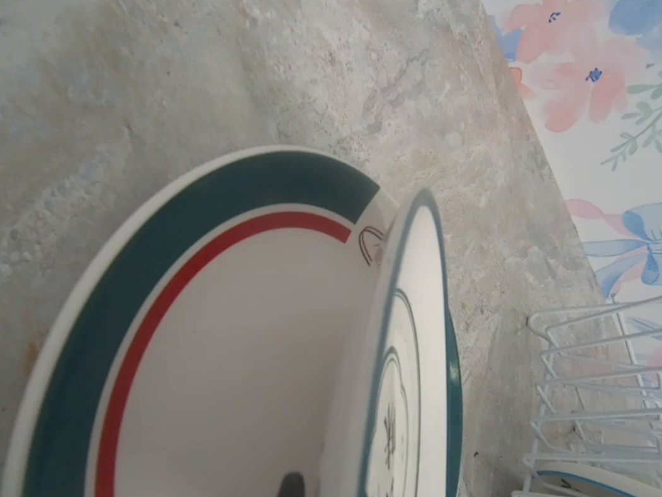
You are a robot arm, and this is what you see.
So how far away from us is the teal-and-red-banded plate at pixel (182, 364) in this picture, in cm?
Approx. 13.3cm
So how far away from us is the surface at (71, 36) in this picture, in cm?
Approx. 12.7cm
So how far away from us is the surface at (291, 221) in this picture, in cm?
Approx. 16.7cm
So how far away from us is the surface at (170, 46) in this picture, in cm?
Approx. 15.1cm
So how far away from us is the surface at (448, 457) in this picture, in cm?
Approx. 21.0cm
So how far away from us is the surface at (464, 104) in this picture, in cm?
Approx. 32.6cm
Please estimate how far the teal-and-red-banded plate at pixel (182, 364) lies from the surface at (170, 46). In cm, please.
Approx. 10.4cm
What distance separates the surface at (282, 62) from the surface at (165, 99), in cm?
Approx. 6.4cm
